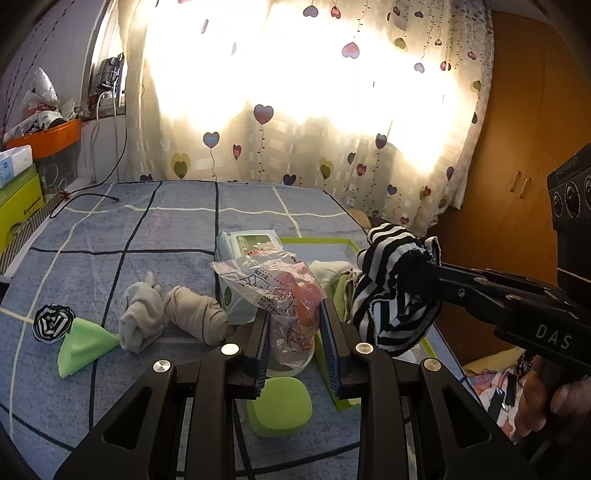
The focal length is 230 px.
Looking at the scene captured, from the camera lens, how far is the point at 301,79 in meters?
0.55

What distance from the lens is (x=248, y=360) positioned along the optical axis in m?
0.07

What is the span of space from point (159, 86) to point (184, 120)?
5.41 inches

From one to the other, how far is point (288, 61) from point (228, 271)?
67.1cm

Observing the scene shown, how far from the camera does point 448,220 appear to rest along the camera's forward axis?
88.3cm

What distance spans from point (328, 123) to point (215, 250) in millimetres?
566

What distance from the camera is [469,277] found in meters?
0.09

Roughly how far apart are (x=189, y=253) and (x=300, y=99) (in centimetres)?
55.4

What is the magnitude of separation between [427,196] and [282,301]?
98.3cm

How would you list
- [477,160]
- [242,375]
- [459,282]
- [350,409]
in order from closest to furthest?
[242,375] < [459,282] < [350,409] < [477,160]

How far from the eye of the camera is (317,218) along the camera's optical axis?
0.54 metres

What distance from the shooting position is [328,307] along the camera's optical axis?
0.11m

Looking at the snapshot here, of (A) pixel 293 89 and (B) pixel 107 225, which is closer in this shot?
(B) pixel 107 225

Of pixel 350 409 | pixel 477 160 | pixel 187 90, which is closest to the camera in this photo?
pixel 350 409

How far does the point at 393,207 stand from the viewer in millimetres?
952

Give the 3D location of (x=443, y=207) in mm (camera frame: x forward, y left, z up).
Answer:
(860, -679, 182)

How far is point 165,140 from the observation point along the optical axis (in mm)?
506

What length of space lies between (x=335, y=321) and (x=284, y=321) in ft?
0.09

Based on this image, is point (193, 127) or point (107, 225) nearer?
point (107, 225)

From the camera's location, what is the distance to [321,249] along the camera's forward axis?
0.42 m

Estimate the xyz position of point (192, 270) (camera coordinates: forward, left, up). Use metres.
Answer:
(0.316, 0.151, -0.033)

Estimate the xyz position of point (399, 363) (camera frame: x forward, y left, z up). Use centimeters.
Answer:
(7.0, -4.0, -4.3)

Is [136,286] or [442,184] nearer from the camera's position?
[136,286]
